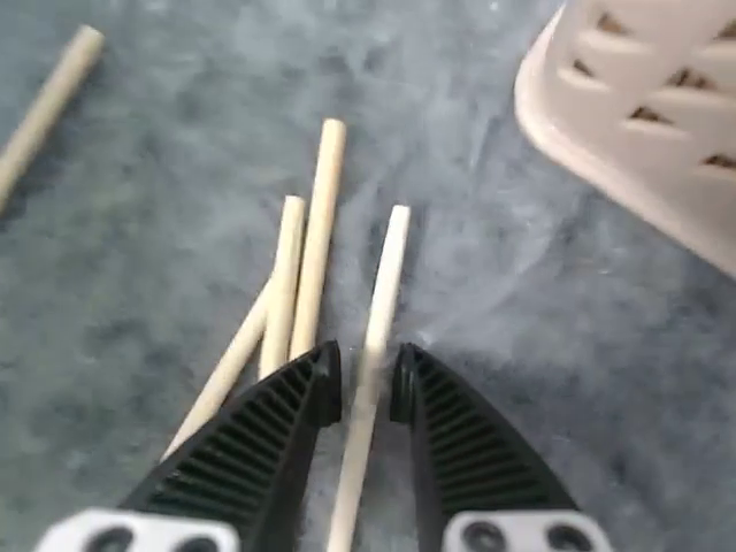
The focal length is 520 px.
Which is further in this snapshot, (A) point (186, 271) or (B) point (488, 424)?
(A) point (186, 271)

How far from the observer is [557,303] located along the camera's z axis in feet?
0.409

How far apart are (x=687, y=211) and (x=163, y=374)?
0.128 metres

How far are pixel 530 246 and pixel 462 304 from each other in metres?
0.022

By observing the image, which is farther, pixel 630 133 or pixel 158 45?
pixel 158 45

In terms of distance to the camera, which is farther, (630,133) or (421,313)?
(421,313)

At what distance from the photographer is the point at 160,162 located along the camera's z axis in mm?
134

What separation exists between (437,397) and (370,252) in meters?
0.041

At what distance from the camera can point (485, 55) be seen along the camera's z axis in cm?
13.1

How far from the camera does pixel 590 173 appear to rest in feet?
0.402

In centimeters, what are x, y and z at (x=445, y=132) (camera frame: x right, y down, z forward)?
(1.6, -3.6, 13.0)

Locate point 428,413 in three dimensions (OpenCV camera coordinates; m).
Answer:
(0.009, 0.027, 0.102)

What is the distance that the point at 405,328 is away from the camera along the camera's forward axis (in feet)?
0.415

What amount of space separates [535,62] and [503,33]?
0.013 m

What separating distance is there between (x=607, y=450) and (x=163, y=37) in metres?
0.151

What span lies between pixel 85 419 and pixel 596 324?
0.127 meters

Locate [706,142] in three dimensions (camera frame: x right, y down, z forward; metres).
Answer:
(0.056, -0.023, 0.090)

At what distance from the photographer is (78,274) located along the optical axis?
5.23 inches

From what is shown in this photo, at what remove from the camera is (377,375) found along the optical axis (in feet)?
0.408

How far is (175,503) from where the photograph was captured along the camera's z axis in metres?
0.081

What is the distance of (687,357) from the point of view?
121mm
